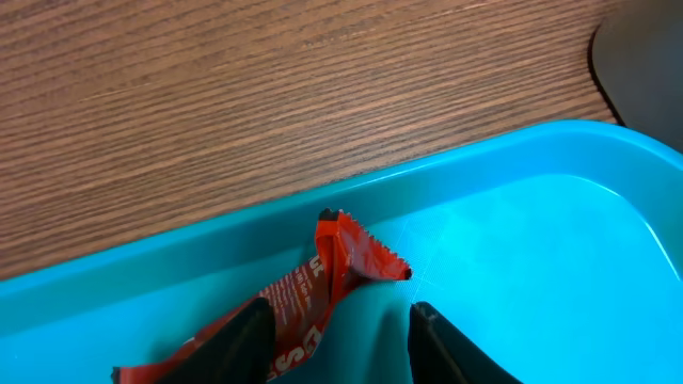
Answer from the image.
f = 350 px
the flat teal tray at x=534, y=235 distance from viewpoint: 123 mm
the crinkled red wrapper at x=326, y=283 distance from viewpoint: 93 mm
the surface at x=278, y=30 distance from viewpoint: 151 mm
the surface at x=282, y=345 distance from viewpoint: 95 mm
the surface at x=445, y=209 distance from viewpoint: 125 mm
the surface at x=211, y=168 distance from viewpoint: 134 mm
